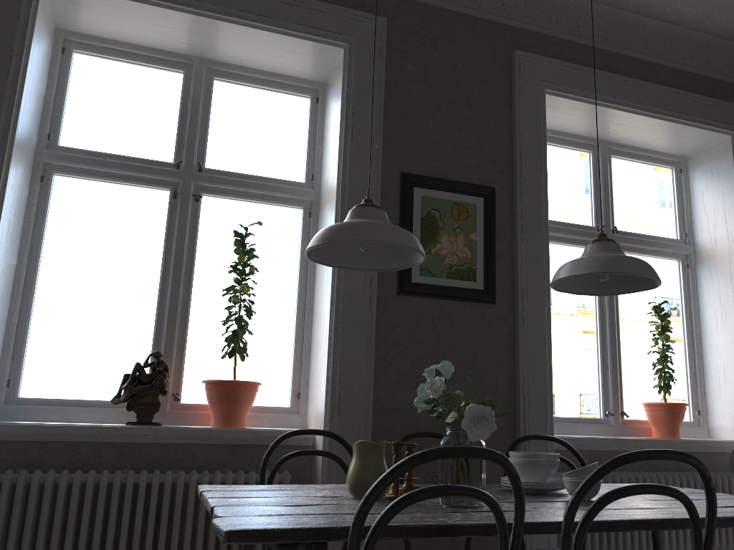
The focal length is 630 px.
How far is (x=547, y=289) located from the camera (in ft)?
10.7

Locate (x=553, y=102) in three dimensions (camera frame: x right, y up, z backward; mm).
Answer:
(912, 991, -3634)

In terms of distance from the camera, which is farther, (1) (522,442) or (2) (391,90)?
(2) (391,90)

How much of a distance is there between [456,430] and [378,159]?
1.65 meters

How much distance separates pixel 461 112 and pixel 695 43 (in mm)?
1711

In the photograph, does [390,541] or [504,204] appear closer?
[390,541]

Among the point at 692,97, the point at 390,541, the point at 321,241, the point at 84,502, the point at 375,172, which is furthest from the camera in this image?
the point at 692,97

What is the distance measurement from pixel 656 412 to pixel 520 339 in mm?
1121

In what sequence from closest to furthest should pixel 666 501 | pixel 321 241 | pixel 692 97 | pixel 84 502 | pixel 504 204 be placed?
pixel 321 241 < pixel 666 501 < pixel 84 502 < pixel 504 204 < pixel 692 97

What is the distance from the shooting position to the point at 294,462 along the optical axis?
2.90 meters

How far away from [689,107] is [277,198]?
2546 millimetres

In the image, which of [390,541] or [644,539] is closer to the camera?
[390,541]

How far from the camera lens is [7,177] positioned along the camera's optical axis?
2.54 meters

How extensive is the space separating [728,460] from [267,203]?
3041 mm

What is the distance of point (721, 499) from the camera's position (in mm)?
2208

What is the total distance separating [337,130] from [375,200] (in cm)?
41

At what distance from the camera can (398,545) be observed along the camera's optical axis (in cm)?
277

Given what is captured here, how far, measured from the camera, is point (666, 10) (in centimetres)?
364

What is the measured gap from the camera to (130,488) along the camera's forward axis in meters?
2.56

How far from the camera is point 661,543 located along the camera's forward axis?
252 centimetres

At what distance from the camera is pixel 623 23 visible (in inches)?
147

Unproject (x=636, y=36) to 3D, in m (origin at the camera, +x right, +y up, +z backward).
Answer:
(1.45, 1.44, -3.82)

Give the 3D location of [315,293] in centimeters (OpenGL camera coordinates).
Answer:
(-40, -9, -322)
